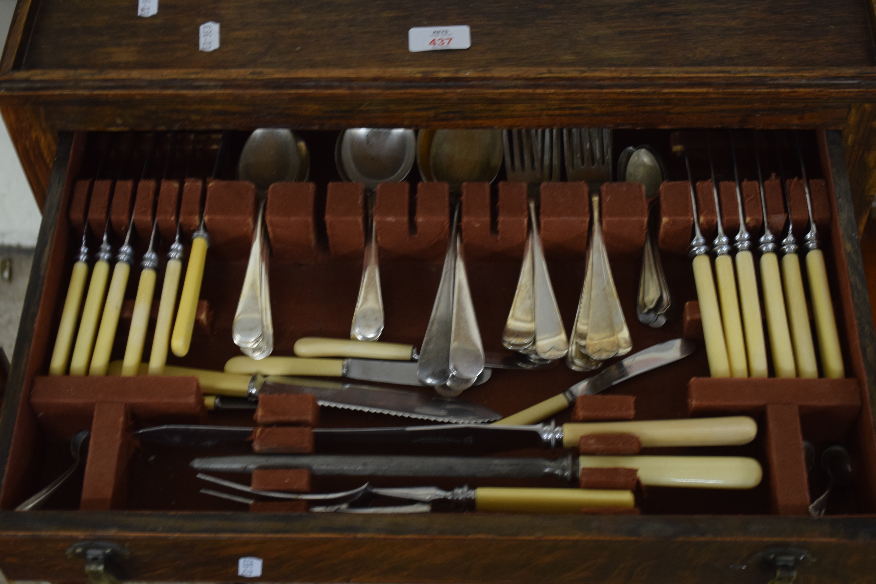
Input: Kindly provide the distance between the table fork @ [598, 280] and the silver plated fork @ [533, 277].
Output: 39 mm
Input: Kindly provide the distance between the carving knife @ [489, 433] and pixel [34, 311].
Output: 270 mm
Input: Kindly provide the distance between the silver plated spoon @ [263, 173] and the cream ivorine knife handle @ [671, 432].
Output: 311 mm
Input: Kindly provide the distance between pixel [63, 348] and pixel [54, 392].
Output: 33 mm
